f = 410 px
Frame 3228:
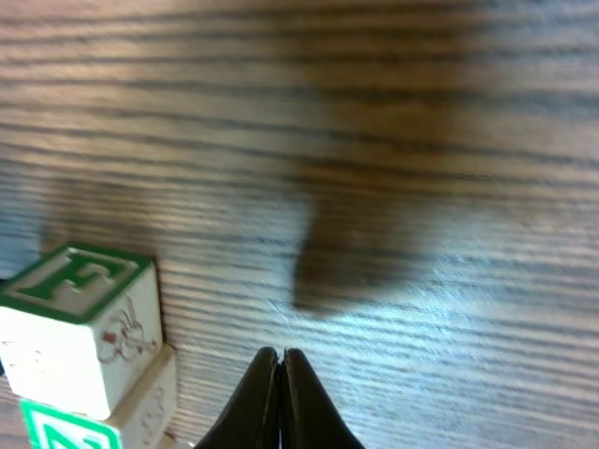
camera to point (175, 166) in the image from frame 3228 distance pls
0.095 metres
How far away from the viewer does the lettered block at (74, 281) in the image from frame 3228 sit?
0.097 metres
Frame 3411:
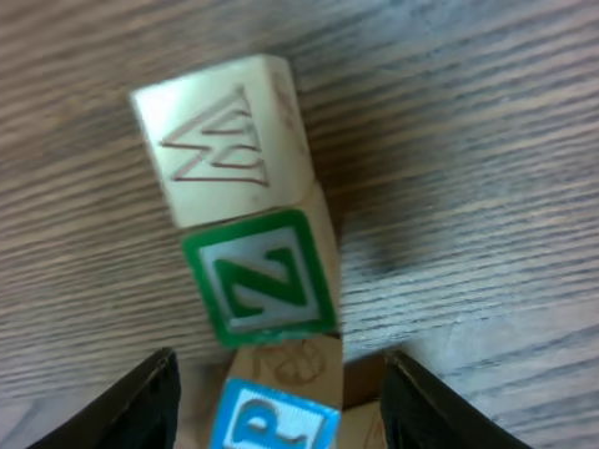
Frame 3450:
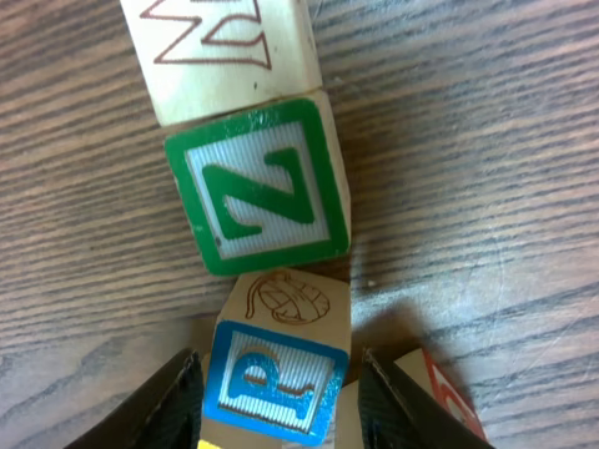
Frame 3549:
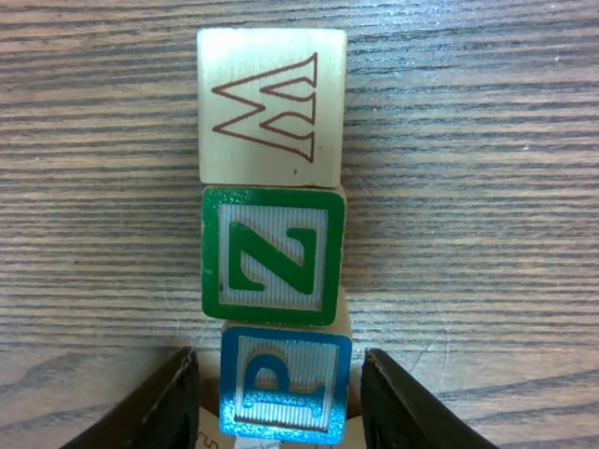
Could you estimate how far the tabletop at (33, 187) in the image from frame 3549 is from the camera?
0.115 metres
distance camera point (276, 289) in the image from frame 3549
0.088 metres
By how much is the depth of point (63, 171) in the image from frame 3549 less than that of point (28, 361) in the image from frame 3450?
0.024 metres
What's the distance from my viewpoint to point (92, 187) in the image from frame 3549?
0.115 metres
